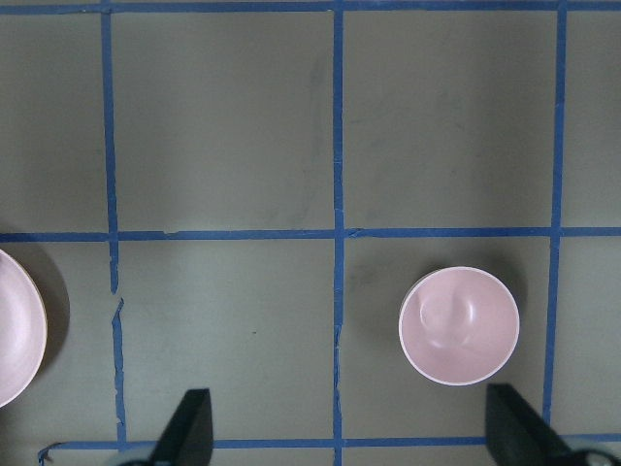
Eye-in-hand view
Could you estimate how far pixel (379, 94) is from the camera? No need to be exact.
Approximately 0.47 metres.

Is pixel (443, 34) more than 0.7 metres from where the picture was taken? Write 1 for yes and 0 for no.
0

What distance separates pixel (379, 94) from pixel (381, 369)? No need to be exact.
Approximately 0.30 metres.

